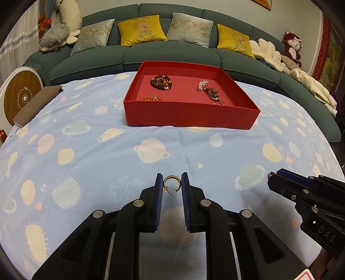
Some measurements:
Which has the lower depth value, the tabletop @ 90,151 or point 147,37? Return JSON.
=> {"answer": "tabletop @ 90,151"}
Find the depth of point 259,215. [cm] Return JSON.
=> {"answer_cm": 13.5}
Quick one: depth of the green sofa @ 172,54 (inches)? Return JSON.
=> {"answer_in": 30.0}
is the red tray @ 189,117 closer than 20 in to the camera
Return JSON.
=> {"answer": true}
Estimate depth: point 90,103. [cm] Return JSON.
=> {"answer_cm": 26.2}
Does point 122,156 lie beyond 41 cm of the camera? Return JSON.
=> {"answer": false}
